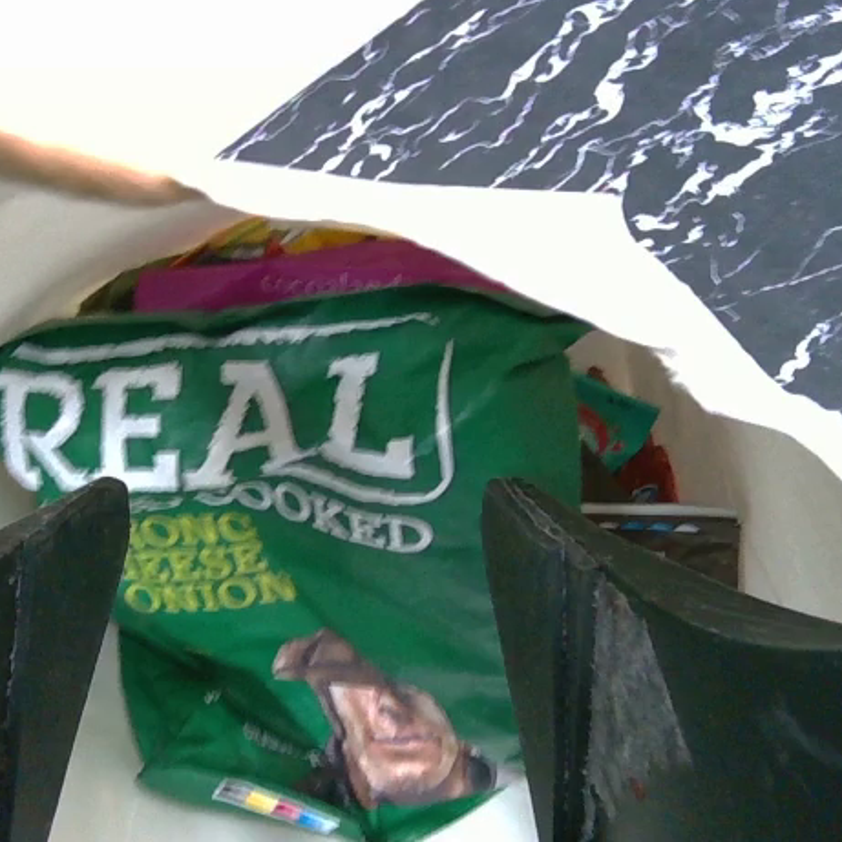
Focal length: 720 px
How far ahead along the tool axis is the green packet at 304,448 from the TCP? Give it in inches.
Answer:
approximately 0.8 inches
